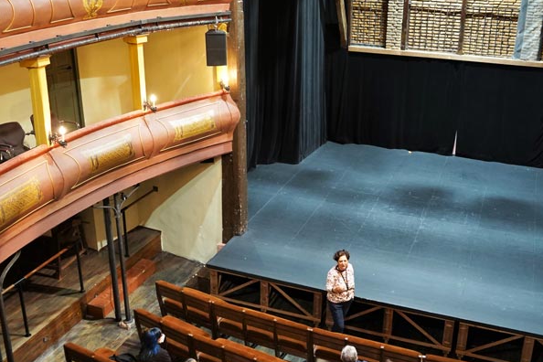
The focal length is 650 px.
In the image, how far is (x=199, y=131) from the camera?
9.50 metres

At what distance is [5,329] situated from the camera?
758cm

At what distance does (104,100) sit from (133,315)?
3635 mm

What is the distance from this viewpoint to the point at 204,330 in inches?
359

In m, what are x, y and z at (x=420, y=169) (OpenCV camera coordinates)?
(2.95, -0.23, 12.76)

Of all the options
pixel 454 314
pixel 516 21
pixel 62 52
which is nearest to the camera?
pixel 454 314

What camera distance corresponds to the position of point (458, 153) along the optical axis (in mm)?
13447

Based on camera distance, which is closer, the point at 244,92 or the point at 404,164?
the point at 244,92

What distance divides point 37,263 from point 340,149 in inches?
265

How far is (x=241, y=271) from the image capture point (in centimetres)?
943

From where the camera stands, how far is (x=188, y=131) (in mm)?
9339

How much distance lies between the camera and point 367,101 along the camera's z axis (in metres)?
13.8

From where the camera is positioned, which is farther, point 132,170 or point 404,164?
point 404,164

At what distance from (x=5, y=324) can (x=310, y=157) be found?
23.9 ft

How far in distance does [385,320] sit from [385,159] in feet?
17.2

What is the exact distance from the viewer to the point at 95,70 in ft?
34.4

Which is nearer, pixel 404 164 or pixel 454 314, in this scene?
pixel 454 314

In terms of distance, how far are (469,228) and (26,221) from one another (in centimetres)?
662

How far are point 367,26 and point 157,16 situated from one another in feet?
20.1

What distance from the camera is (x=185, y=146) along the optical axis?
9527 millimetres

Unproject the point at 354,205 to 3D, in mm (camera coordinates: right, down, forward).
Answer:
(1435, 417, 11197)

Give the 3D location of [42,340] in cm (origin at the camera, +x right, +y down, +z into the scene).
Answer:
(-307, 214, 889)

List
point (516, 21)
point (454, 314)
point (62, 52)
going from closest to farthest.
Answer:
point (454, 314)
point (62, 52)
point (516, 21)
